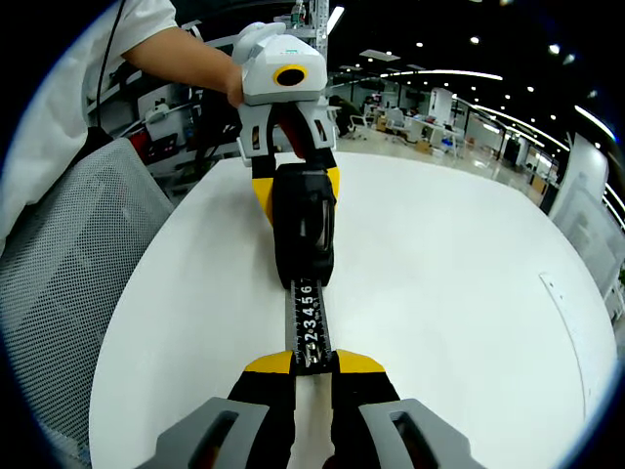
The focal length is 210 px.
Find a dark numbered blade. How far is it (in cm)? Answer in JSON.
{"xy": [311, 347], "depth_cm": 11.3}
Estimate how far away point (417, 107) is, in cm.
441.6
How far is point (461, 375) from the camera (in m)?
0.108
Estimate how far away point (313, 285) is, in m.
0.163
